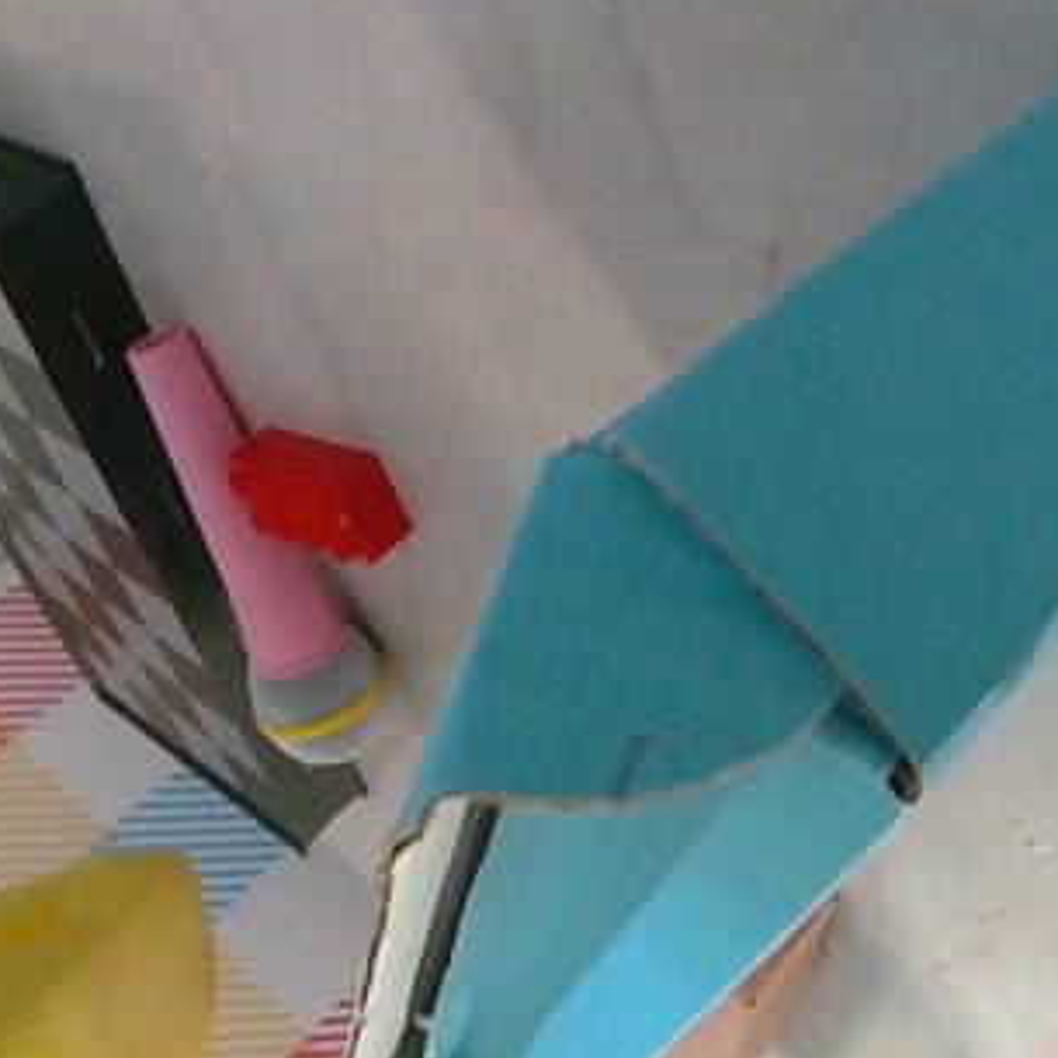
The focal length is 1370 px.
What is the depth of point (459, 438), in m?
0.385
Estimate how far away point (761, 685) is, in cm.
8.9
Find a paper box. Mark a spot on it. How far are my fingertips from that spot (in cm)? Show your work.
Where the fingertips would meet: at (651, 921), depth ≈ 9.3 cm
Paper box: at (771, 591), depth ≈ 9.0 cm
Ahead = object depth - fingertip depth = 9.0 - 9.3 = -0.3 cm
Right of the fingertips ≈ 0.8 cm
Down from the fingertips ≈ -2.3 cm
Straight-line distance = sqrt(ahead^2 + right^2 + down^2) = sqrt((-0.3)^2 + 0.8^2 + (-2.3)^2) = 2.5 cm
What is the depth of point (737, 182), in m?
0.254
